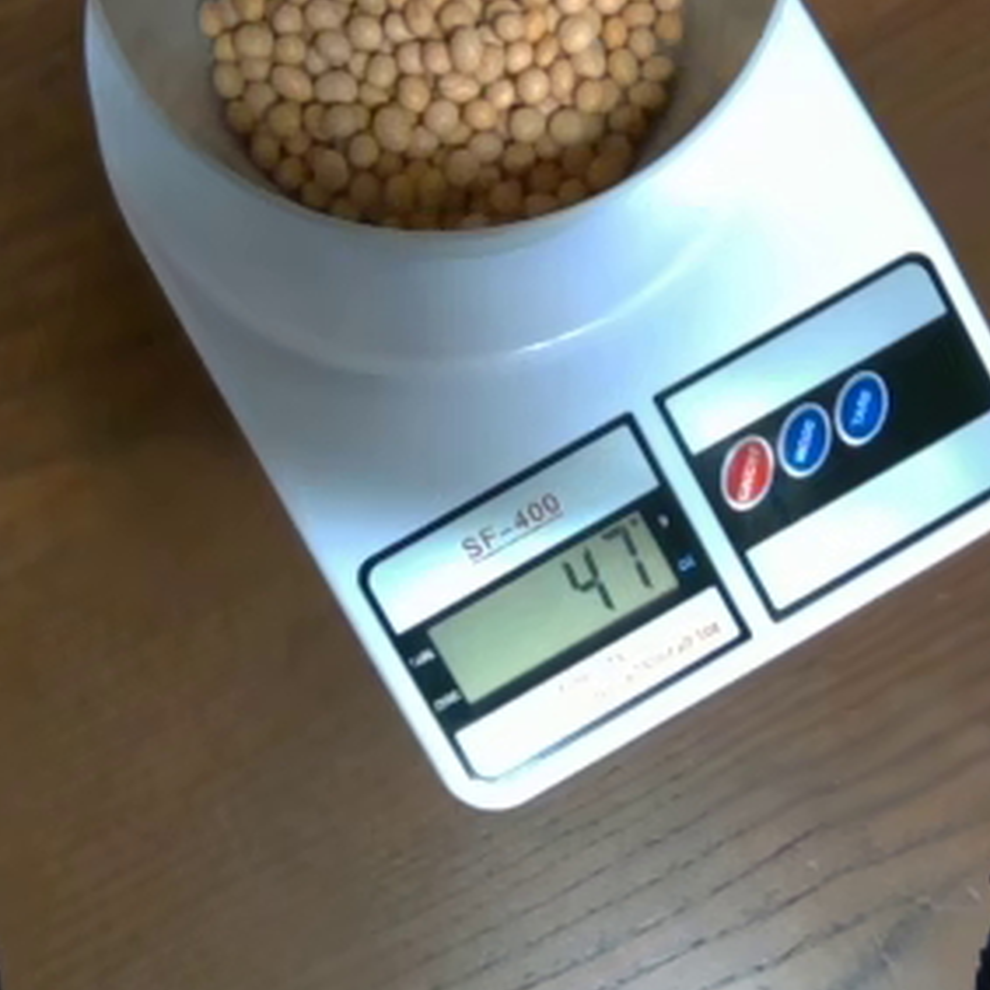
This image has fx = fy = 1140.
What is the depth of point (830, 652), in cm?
26.2
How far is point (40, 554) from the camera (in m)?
0.261
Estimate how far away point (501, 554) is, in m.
0.242
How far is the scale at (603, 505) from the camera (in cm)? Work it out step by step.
True size ~ 15.1 cm
Edges: (251, 439), (858, 98)
Apparent size = sqrt((858 - 251)**2 + (439 - 98)**2) = 696 px
Depth = focal length * true size / apparent size = 1140 * 15.1 / 696 = 24.7 cm
